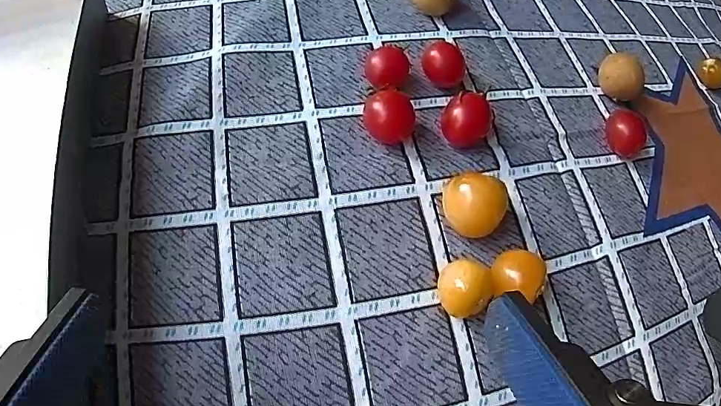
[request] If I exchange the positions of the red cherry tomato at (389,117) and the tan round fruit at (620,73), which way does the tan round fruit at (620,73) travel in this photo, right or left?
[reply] left
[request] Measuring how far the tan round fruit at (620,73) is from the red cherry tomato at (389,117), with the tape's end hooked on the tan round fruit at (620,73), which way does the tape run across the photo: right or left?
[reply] left
